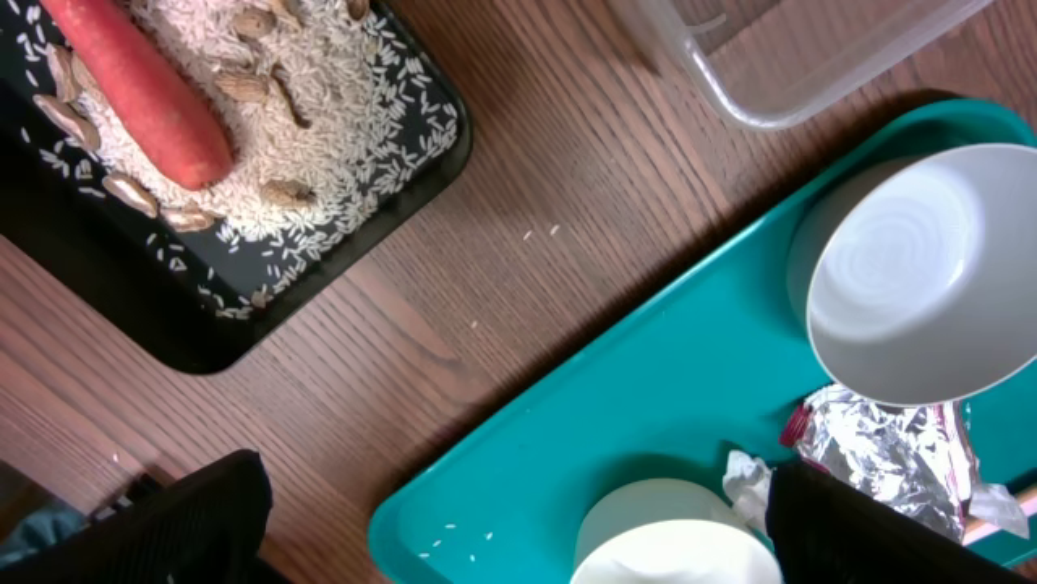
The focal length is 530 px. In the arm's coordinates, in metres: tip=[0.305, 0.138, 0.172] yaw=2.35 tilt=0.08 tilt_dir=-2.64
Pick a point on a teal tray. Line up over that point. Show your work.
Teal tray: pixel (678, 391)
Spot straight below the gripper: (511, 227)
Gap right in the picture ~ 0.094 m
Gap up in the picture ~ -0.093 m
Picture right, in the arm's axes = (cos(yaw), sin(yaw)) = (cos(2.35), sin(2.35)) = (-0.703, 0.711)
Picture up, in the arm's axes = (-sin(yaw), cos(yaw)) = (-0.711, -0.703)
Move = gap right * picture right + gap up * picture up = 0.094 * (-0.703, 0.711) + (-0.093) * (-0.711, -0.703) = (0.000, 0.132) m
New position = tip + move = (0.305, 0.138) + (0.000, 0.132) = (0.305, 0.270) m
Length of the move = sqrt(0.000**2 + 0.132**2) = 0.132 m
Lined up already (within 0.02 m)? 0.132 >= 0.02, so no
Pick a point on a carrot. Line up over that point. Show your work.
Carrot: pixel (174, 128)
Spot straight below the gripper: (511, 227)
Gap right in the picture ~ -0.137 m
Gap up in the picture ~ 0.048 m
Picture right, in the arm's axes = (cos(yaw), sin(yaw)) = (cos(2.35), sin(2.35)) = (-0.703, 0.711)
Picture up, in the arm's axes = (-sin(yaw), cos(yaw)) = (-0.711, -0.703)
Move = gap right * picture right + gap up * picture up = -0.137 * (-0.703, 0.711) + 0.048 * (-0.711, -0.703) = (0.062, -0.131) m
New position = tip + move = (0.305, 0.138) + (0.062, -0.131) = (0.367, 0.007) m
Length of the move = sqrt(0.062**2 + (-0.131)**2) = 0.145 m
Lined up already (within 0.02 m)? 0.145 >= 0.02, so no
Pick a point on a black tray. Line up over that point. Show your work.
Black tray: pixel (76, 232)
Spot straight below the gripper: (511, 227)
Gap right in the picture ~ -0.201 m
Gap up in the picture ~ 0.000 m
Picture right, in the arm's axes = (cos(yaw), sin(yaw)) = (cos(2.35), sin(2.35)) = (-0.703, 0.711)
Picture up, in the arm's axes = (-sin(yaw), cos(yaw)) = (-0.711, -0.703)
Move = gap right * picture right + gap up * picture up = -0.201 * (-0.703, 0.711) + 0.000 * (-0.711, -0.703) = (0.141, -0.143) m
New position = tip + move = (0.305, 0.138) + (0.141, -0.143) = (0.446, -0.005) m
Length of the move = sqrt(0.141**2 + (-0.143)**2) = 0.201 m
Lined up already (within 0.02 m)? 0.201 >= 0.02, so no
